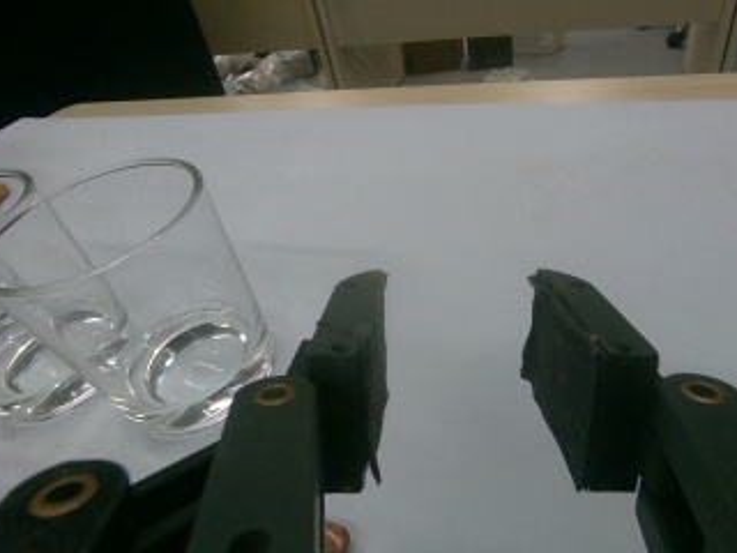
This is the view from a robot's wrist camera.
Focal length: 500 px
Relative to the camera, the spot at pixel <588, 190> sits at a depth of twenty-six centimetres.
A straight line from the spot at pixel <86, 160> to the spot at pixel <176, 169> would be thirty-one centimetres long.
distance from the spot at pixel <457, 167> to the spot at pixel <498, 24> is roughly one hundred thirty-nine centimetres
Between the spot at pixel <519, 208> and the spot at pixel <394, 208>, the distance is seven centimetres.
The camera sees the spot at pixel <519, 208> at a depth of twenty-six centimetres.
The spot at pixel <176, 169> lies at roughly nineteen centimetres from the camera.
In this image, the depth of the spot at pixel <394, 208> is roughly twenty-nine centimetres.
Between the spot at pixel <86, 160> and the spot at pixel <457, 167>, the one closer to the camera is the spot at pixel <457, 167>.
